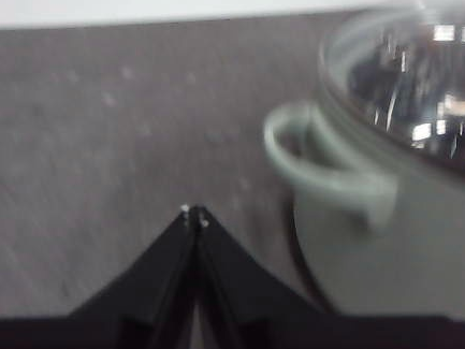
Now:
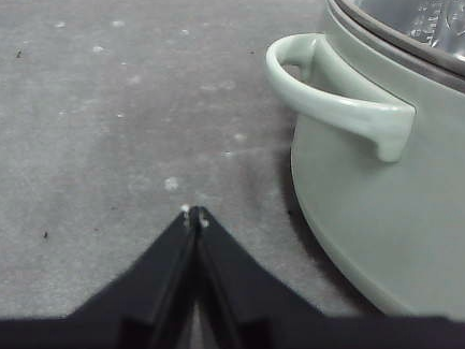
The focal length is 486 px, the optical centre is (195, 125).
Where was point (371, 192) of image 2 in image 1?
[364, 255]
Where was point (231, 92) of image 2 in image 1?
[237, 140]
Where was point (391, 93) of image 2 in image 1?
[375, 168]
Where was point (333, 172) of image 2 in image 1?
[330, 233]
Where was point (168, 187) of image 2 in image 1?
hidden
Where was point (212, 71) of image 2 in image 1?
[218, 119]
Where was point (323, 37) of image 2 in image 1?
[315, 108]
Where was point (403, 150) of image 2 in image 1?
[389, 220]
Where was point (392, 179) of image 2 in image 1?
[382, 245]
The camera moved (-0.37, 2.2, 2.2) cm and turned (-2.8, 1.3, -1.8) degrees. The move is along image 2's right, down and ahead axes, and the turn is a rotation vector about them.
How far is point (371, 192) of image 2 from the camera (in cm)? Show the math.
Same point in image 1: (364, 255)
Lens distortion: small
With the camera's turn undone = (364, 255) rotated by (2.8, -1.3, 1.8) degrees = (346, 234)
Parallax in y = 234 - 192 = 42 px
Pixels from centre = 234 - 125 = 109 px
Depth = (focal length × move down - pixels from centre × move ahead) / parallax = (486 × 2.2 - 109 × 2.2) / 42 = (1069.2 - 239.8) / 42 = 829.4 / 42 = 19.7 cm
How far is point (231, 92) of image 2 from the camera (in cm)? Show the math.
Same point in image 1: (237, 140)
Lens distortion: small
With the camera's turn undone = (237, 140) rotated by (2.8, -1.3, 1.8) degrees = (226, 117)
Parallax in y = 117 - 92 = 25 px
Pixels from centre = 117 - 125 = -8 px
Depth = (focal length × move down - pixels from centre × move ahead) / parallax = (486 × 2.2 - (-8) × 2.2) / 25 = (1069.2 - (-17.6)) / 25 = 1086.8 / 25 = 43.5 cm
